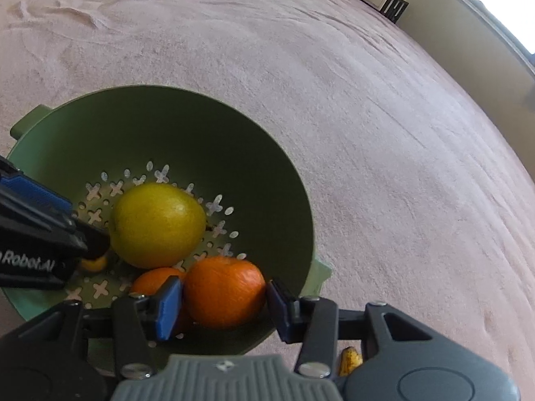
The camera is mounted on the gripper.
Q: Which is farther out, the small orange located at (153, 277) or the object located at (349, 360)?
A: the object located at (349, 360)
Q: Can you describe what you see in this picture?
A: A green colander holding a yellow-green fruit and some orange fruit sits on a pale pink cloth, with black and blue gripper parts in the foreground.
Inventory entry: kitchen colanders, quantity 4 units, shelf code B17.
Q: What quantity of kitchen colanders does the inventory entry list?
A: The entry lists 4 units.
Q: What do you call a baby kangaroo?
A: A joey
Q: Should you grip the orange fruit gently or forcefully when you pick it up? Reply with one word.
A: Gently
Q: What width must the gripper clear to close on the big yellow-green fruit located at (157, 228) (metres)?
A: 0.065 metres
